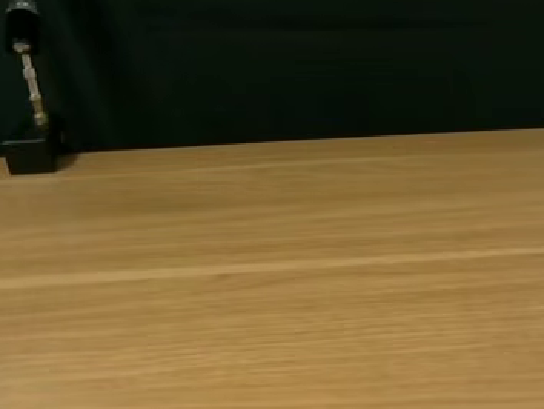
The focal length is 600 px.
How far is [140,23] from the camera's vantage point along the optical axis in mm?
692

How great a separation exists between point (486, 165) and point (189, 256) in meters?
0.30

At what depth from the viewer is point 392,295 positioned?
38.8 centimetres

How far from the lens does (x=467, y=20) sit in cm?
68.1

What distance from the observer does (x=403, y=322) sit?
365 millimetres

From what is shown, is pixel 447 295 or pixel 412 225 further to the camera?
pixel 412 225

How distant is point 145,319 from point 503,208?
0.30 metres

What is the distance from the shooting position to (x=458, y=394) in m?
0.31

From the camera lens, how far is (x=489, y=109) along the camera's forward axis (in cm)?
72.8

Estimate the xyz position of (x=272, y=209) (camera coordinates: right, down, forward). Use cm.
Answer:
(0.1, 0.5, 50.0)

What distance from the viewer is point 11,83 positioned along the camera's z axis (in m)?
0.71

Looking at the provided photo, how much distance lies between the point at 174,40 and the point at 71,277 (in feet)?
1.21

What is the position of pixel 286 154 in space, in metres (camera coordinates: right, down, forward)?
(0.015, -0.050, 0.599)

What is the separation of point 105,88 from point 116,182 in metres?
0.21

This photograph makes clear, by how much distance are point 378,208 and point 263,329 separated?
0.576ft

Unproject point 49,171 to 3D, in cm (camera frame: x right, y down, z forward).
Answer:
(-21.7, -3.2, 59.0)

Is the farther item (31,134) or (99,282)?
(31,134)

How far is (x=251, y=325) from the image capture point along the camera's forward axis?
369mm

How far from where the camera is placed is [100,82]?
723 millimetres

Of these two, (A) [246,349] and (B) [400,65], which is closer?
(A) [246,349]

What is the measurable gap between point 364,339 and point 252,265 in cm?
10.8

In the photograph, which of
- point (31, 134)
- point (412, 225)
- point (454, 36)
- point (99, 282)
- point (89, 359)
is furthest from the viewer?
point (454, 36)

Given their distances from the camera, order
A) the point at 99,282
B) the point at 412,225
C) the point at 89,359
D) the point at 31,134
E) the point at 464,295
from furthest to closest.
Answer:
the point at 31,134, the point at 412,225, the point at 99,282, the point at 464,295, the point at 89,359
